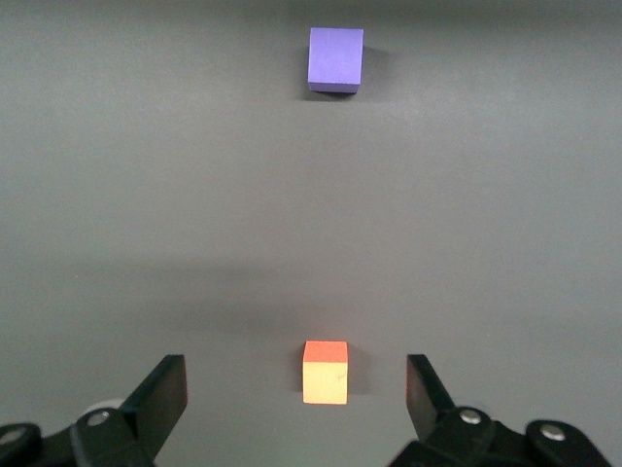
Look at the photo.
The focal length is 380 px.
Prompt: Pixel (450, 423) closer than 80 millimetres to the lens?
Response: no

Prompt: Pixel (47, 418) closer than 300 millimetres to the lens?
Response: no

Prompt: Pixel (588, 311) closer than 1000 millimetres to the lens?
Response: yes

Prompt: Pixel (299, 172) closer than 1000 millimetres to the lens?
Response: yes

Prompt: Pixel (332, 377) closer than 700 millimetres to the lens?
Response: yes

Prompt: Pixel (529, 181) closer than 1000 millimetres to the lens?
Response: yes

